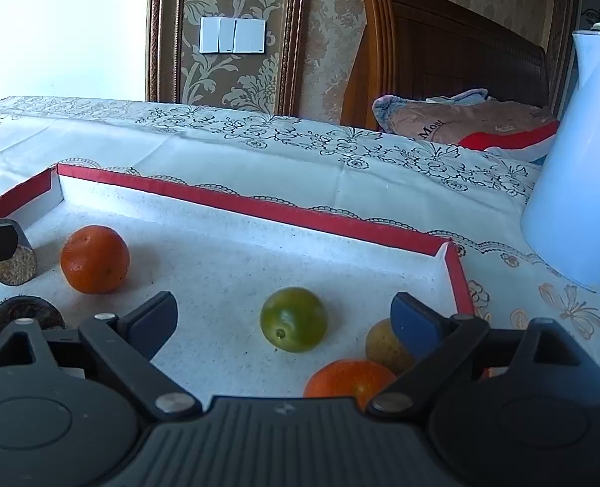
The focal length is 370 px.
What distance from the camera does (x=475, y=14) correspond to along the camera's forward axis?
1264 millimetres

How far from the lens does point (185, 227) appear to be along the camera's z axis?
0.261m

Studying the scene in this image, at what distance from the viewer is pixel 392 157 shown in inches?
17.58

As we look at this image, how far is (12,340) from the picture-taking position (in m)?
0.066

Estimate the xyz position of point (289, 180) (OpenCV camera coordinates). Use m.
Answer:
(-0.011, -0.061, 0.356)

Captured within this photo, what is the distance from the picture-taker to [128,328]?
0.091 metres

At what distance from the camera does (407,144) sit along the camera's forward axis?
0.504m

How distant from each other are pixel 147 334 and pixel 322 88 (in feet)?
3.652

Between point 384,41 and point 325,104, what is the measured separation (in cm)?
27.8

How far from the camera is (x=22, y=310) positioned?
148 millimetres

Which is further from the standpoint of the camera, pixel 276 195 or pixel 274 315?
pixel 276 195

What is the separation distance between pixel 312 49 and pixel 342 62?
0.426 ft

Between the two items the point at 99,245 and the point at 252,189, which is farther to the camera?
the point at 252,189

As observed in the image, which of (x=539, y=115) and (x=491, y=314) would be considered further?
(x=539, y=115)

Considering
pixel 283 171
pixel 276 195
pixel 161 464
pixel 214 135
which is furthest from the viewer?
pixel 214 135

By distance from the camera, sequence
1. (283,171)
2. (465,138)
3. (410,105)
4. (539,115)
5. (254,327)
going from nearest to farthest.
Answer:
1. (254,327)
2. (283,171)
3. (465,138)
4. (410,105)
5. (539,115)

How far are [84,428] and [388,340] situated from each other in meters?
0.149

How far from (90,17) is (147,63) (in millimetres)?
185

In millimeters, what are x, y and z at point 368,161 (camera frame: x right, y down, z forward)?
(80, -95, 421)

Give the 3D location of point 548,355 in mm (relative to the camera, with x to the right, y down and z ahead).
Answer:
(60, 29, 73)

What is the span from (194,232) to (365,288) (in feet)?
0.414

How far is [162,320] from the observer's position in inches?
4.40

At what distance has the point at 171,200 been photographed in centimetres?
25.4
